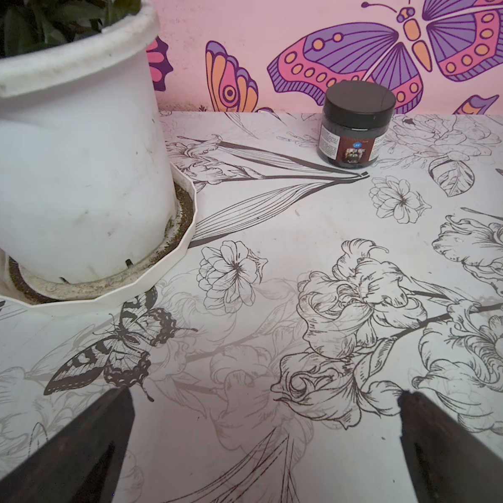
[request] For the dark jar @ (355, 125), what's the left/right correction for the gripper? A rough figure will do. Reply in plain English.
[reply] The left/right displacement of the dark jar @ (355, 125) relative to the tool tip is 85 millimeters to the right.
[request] Tell me whether the white potted plant @ (50, 174) is left or right of the end effector. Reply in plain English.
[reply] Relative to my fingers, the white potted plant @ (50, 174) is on my left.
[request] What's the forward offset of the dark jar @ (355, 125) from the fingertips along the tool axis? A rough figure will do. Reply in plain English.
[reply] Along where the gripper points, the separation between its tips and the dark jar @ (355, 125) is 231 millimeters.
